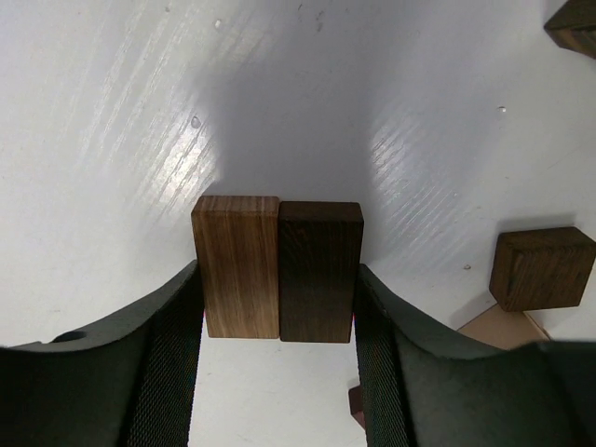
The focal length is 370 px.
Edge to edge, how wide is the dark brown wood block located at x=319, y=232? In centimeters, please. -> About 2.8 cm across.
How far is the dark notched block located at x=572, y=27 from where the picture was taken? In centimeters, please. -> Roughly 9.7 cm from the viewpoint.
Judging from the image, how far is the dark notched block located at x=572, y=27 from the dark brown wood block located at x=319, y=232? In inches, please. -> Close to 3.6 in.
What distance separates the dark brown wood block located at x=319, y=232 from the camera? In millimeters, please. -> It's roughly 125 mm from the lens.
